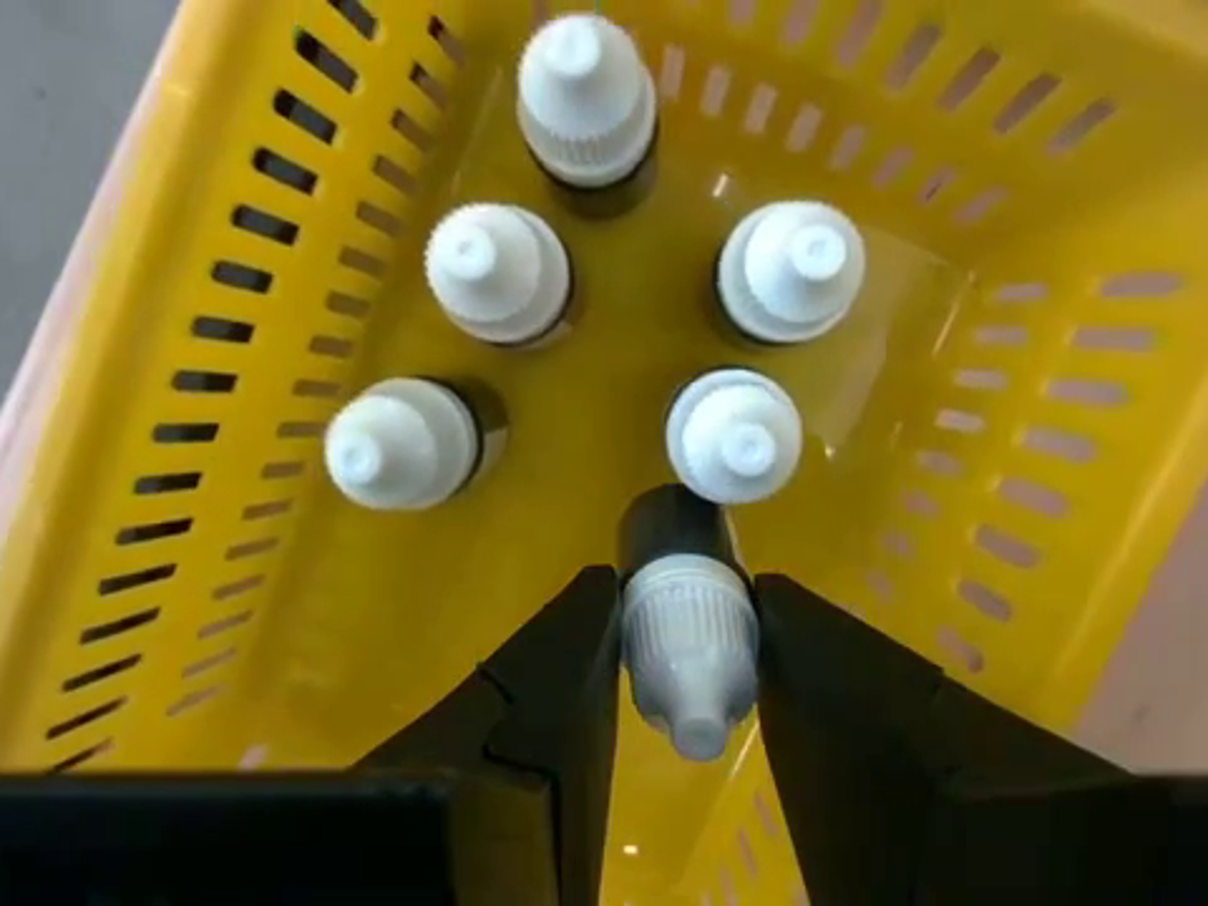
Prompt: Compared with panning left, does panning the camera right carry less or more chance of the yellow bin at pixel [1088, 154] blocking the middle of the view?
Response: More.

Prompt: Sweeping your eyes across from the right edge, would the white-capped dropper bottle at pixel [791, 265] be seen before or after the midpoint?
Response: Before.

